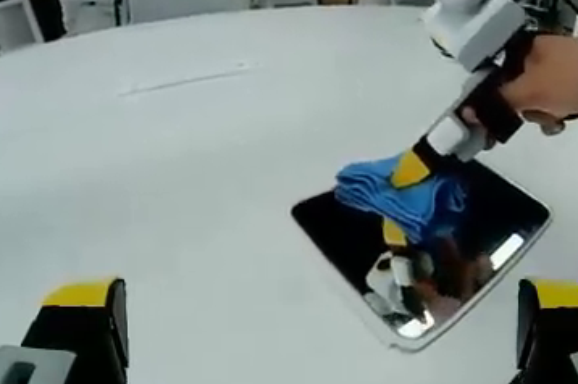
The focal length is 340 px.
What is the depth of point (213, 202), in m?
0.315
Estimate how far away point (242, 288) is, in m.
0.236
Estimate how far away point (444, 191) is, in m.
0.286
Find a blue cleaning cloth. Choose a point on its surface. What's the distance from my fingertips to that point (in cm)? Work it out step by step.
Where the fingertips would meet: pixel (311, 279), depth ≈ 12.4 cm
Blue cleaning cloth: pixel (428, 207), depth ≈ 27.9 cm
Forward = object depth − fingertip depth = 27.9 − 12.4 = 15.5 cm
Right of the fingertips ≈ 9.7 cm
Down from the fingertips ≈ 0.1 cm
Total distance = √(forward² + right² + down²) = √(15.5² + 9.7² + 0.1²) = 18.3 cm
